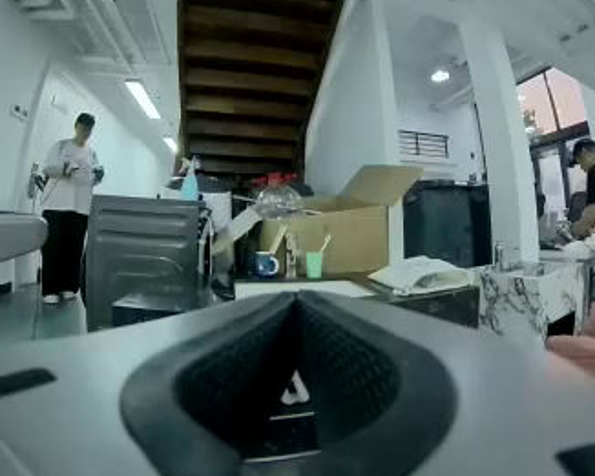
Input: Looking at this photo, what's the depth of point 351,44 in meters? Round it.
Output: Point 351,44 sits about 1.8 m away.
Input: From the camera, how far is point 459,296 in meters? Round it.
Output: Around 0.8 m.
Input: At what distance from the camera does point 128,134 appear in meters? Round it.
Output: I'd say 3.6 m.
Input: From the camera, how far is point 291,130 in meters? Round it.
Output: Its depth is about 2.6 m.
